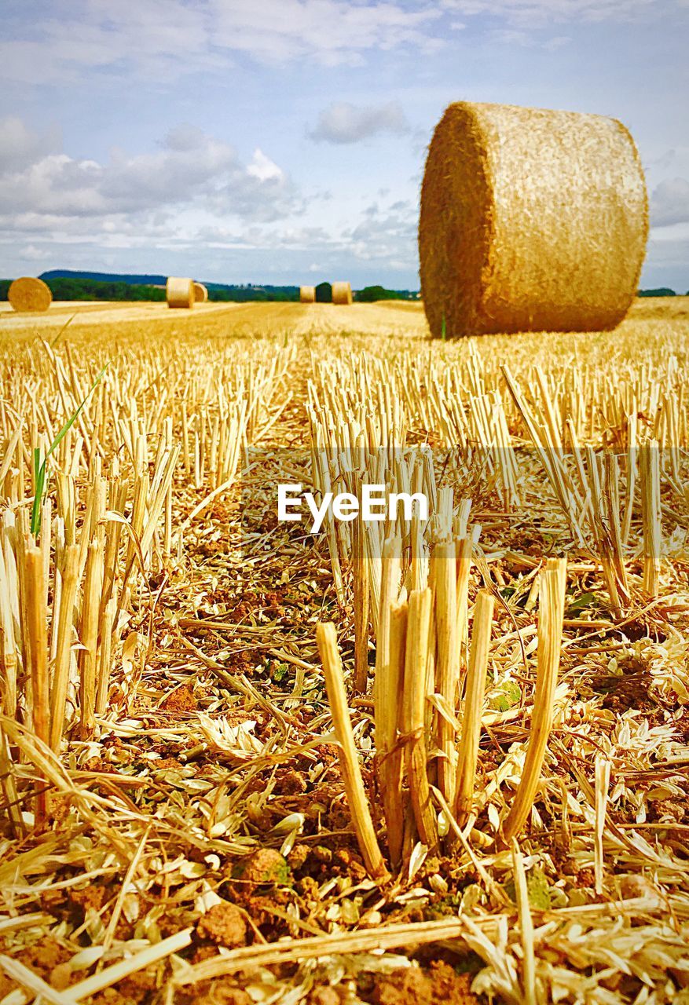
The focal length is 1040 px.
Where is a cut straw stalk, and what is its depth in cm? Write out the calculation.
Pixel: (390, 695)
Edge pixels: (390, 541), (395, 864)
Size in the image = sqrt((395 - 390)^2 + (864 - 541)^2) = 323 px
Real size ≈ 16.0 cm
Distance from the camera = focal length * real size / size in the image = 1040 * 16.0 / 323 = 51.5 cm
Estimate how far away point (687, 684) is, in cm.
65.7
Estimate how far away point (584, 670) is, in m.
0.679
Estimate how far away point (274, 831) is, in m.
0.549
